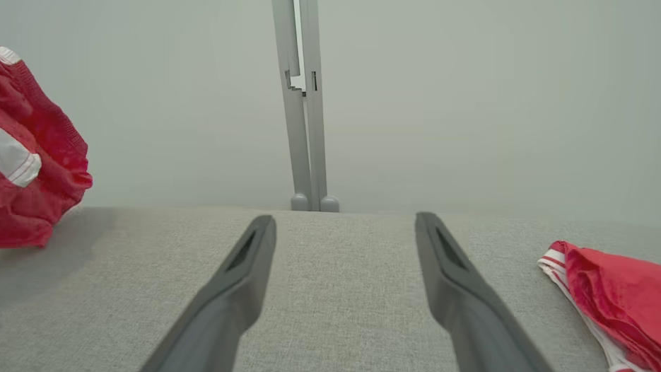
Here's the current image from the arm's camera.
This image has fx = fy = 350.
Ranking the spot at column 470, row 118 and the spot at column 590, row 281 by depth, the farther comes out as the spot at column 470, row 118.
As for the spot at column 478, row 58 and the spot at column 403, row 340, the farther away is the spot at column 478, row 58.
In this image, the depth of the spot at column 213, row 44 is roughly 67.4 cm.
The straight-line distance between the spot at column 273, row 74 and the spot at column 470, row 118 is 38.3 cm.
